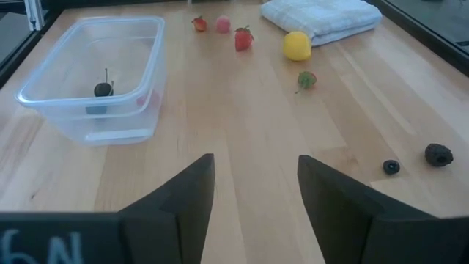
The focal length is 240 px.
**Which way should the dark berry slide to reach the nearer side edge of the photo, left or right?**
right

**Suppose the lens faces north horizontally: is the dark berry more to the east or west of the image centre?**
east

